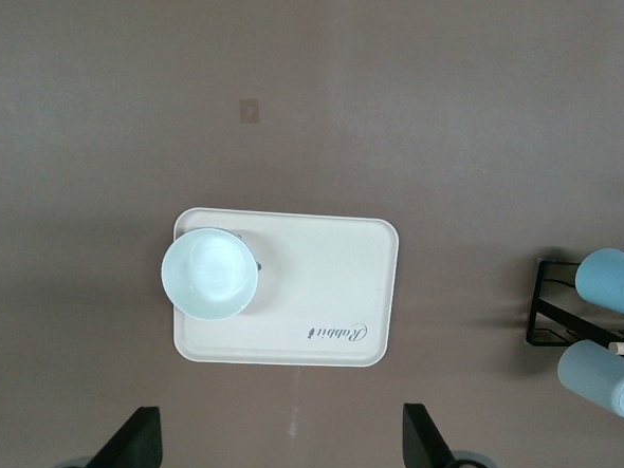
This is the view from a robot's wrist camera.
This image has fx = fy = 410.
The left-right offset of the tray located at <329, 284> with respect to the end effector is 0.037 m right.
The along-axis distance from the fingertips to the tray located at <329, 284> works out to 0.422 m.
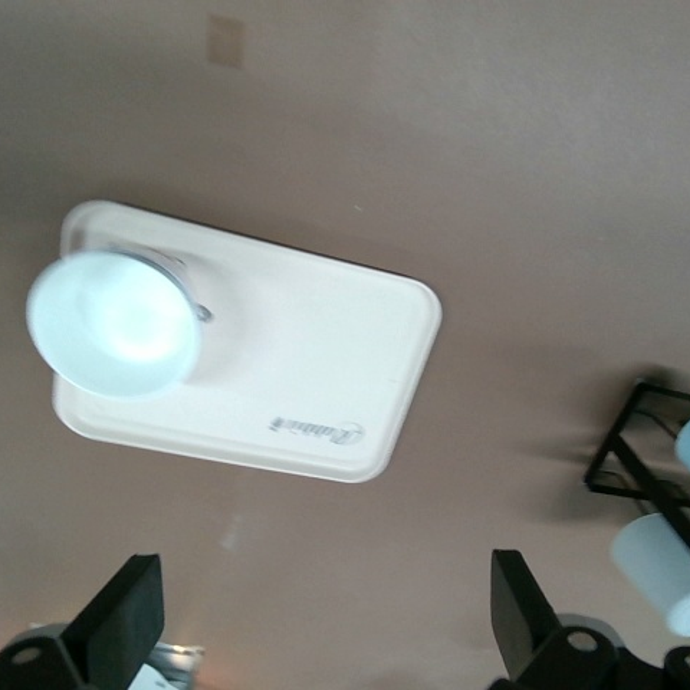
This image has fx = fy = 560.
The along-axis distance from the fingertips to the tray located at <332, 360> works out to 0.344 m.
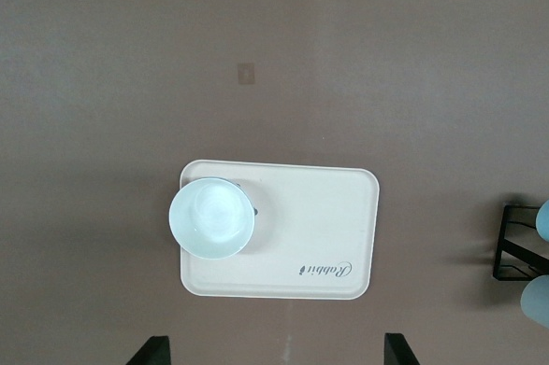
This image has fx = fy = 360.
The along-axis distance from the fingertips to the tray located at <318, 218> works out to 0.420 m.
